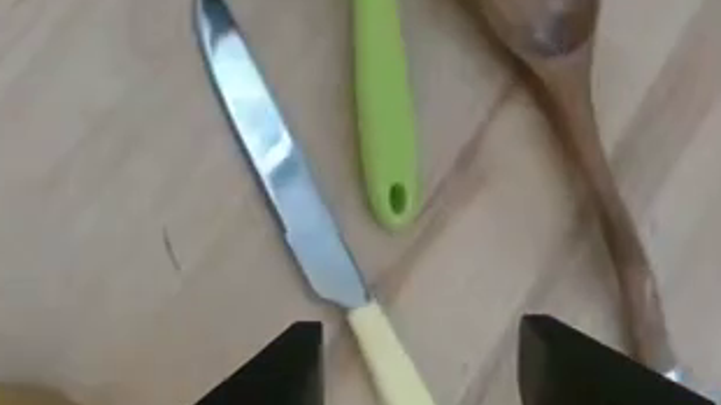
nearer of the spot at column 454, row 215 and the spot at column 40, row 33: The spot at column 40, row 33.
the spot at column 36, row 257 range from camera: 8.2 in.
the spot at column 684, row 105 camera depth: 12.1 in.
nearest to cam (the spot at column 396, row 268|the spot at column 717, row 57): The spot at column 396, row 268.
